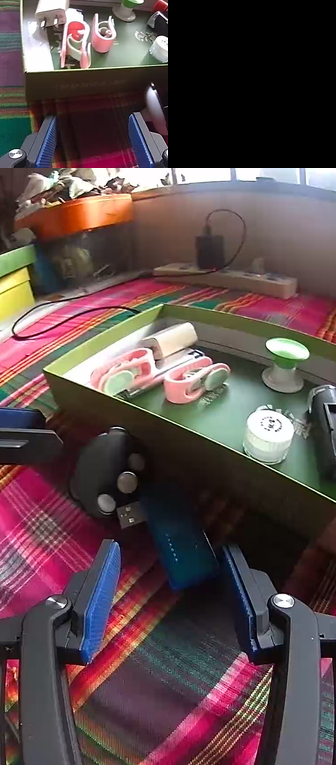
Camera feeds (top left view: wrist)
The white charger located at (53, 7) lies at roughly 17.5 cm from the camera.
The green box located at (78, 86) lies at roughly 13.9 cm from the camera.
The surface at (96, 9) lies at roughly 23.5 cm from the camera.
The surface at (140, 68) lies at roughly 14.1 cm from the camera.
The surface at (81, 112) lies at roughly 14.9 cm from the camera.
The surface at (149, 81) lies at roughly 16.5 cm from the camera.
